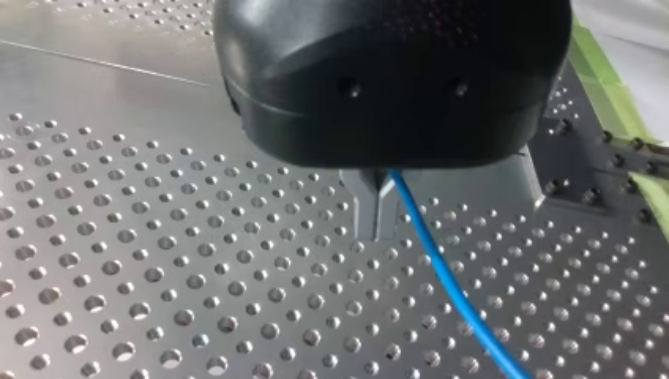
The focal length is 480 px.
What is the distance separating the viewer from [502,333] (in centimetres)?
25.6

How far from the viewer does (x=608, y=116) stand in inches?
17.15

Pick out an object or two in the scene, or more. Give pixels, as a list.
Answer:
- blue cable [441,267]

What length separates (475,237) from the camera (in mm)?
298

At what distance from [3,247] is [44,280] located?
0.094ft

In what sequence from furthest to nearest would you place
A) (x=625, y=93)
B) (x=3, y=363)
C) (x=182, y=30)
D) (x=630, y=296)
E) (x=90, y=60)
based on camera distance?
(x=625, y=93) → (x=182, y=30) → (x=90, y=60) → (x=630, y=296) → (x=3, y=363)

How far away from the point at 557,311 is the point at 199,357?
196 millimetres

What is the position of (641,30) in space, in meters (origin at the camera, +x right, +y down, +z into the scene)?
(0.380, -0.219, 0.604)

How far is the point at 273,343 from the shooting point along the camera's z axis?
0.225 metres

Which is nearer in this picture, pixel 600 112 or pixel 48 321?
pixel 48 321

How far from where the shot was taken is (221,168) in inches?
11.53

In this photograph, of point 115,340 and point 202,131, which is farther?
point 202,131

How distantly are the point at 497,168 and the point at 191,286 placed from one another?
23.0 centimetres

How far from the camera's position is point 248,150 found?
30.8 cm

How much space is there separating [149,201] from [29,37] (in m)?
0.178

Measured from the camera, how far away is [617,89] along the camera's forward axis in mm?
475

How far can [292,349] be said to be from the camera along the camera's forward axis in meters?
0.225

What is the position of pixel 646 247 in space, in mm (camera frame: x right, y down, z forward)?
(207, 29, 326)
